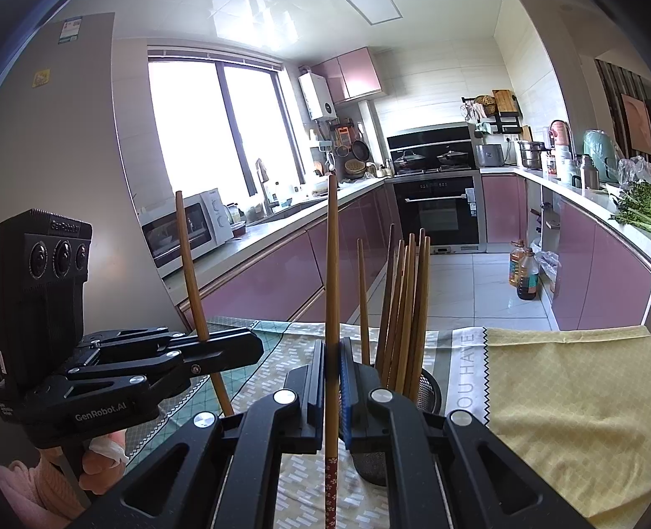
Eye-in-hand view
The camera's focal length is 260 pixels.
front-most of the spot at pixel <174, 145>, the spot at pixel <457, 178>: spot at pixel <174, 145>
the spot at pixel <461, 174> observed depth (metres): 1.89
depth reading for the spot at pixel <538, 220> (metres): 1.33
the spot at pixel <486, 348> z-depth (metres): 0.28
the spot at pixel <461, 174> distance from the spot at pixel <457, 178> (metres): 0.06
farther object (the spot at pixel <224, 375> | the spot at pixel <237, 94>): spot at pixel <237, 94>
